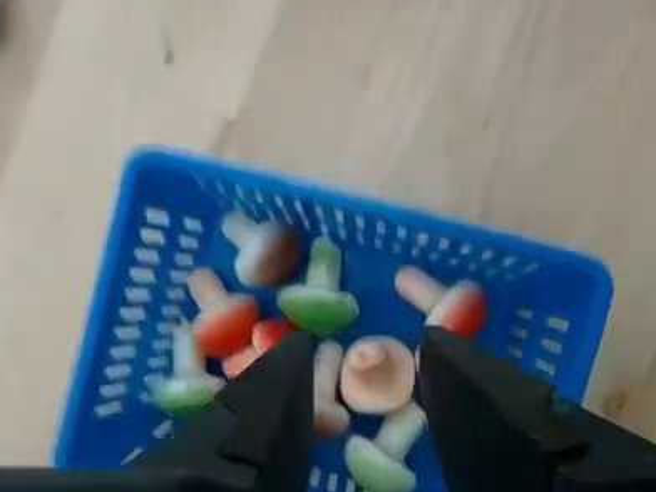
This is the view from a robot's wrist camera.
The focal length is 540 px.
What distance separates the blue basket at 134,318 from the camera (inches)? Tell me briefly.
Measured from the camera, the blue basket at 134,318 is 7.4 in away.
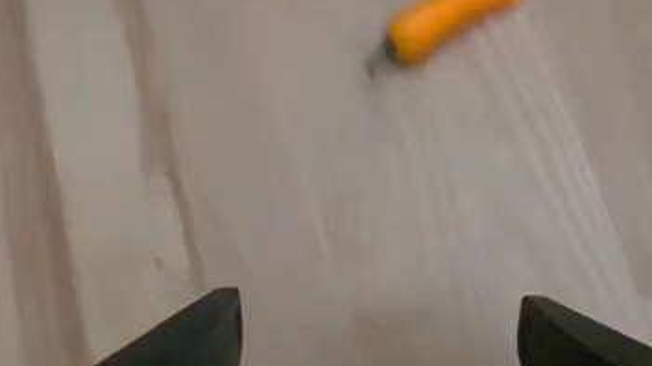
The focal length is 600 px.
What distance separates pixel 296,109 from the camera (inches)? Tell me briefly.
Measured from the camera, pixel 296,109 is 8.7 in away.
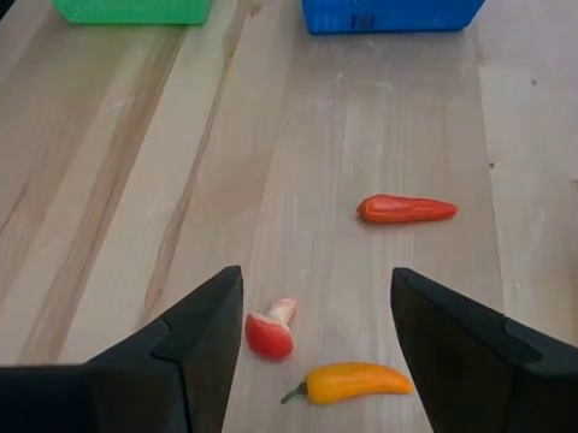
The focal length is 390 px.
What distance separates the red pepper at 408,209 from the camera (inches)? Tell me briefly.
Measured from the camera, the red pepper at 408,209 is 9.0 in away.
